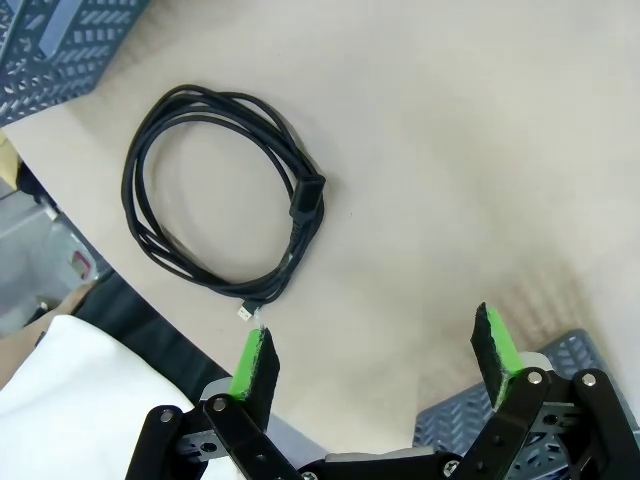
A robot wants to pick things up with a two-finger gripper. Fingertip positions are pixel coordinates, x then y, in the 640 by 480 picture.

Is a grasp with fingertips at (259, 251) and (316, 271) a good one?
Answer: Yes

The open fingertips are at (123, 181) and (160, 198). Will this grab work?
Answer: Yes

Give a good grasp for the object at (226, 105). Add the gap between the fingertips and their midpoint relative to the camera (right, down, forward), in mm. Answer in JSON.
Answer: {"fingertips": [[148, 98], [177, 141]], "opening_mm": 44, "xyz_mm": [-123, -97, 251]}

